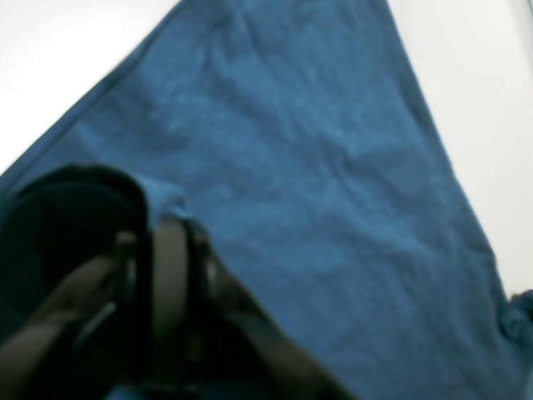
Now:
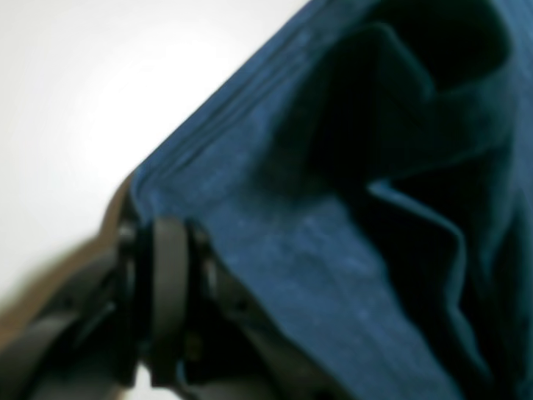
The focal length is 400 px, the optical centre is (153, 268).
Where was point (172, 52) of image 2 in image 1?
out of view
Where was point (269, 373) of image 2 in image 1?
on the gripper
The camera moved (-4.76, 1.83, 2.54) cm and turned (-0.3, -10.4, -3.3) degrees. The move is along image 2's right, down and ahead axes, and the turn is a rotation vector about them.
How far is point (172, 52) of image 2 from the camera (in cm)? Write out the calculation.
Match in image 1: out of view, so can't triangulate
Depth by eye ≈ 12.7 cm
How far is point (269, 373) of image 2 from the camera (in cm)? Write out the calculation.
Match in image 1: it moves with the camera, so can't triangulate
Depth by eye ≈ 6.9 cm
